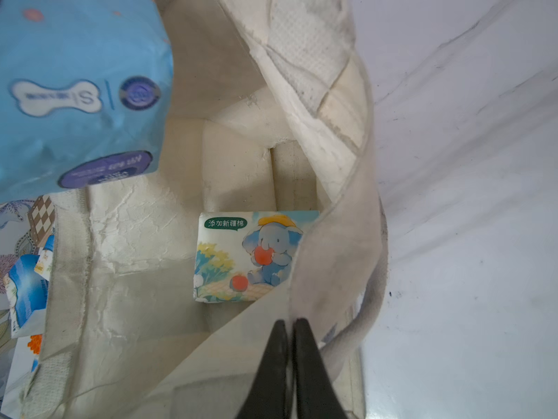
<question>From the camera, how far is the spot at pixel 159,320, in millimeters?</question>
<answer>The depth is 263 mm.</answer>
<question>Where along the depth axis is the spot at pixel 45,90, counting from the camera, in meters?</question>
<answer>It's 0.095 m away.</answer>
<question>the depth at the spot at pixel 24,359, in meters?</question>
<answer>Estimated at 0.562 m.</answer>
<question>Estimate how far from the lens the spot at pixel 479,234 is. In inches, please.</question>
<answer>Estimated at 9.6 in.</answer>
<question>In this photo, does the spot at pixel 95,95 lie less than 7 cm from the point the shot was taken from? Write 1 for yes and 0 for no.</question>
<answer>0</answer>
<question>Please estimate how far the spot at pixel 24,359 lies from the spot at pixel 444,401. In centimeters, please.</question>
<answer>~81.3 cm</answer>
